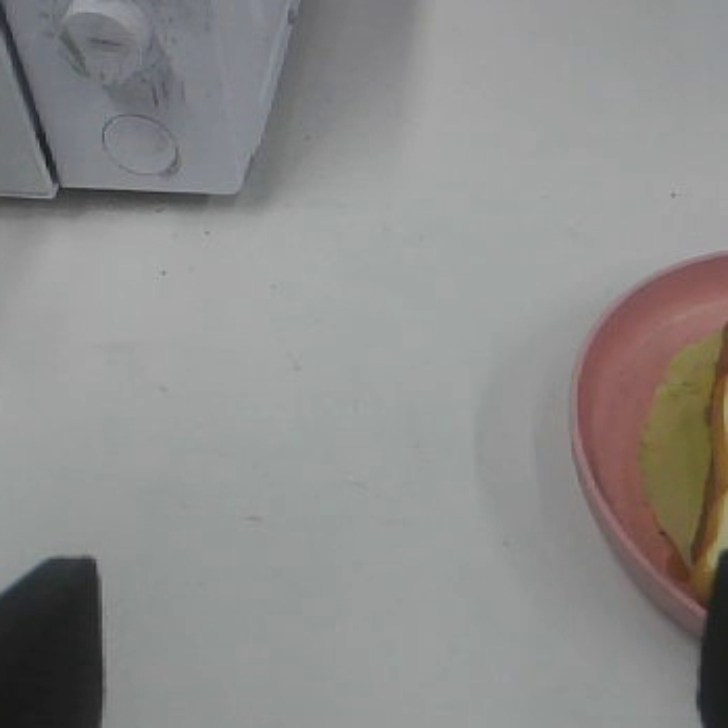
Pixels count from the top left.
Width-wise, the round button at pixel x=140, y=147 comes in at 35 mm.
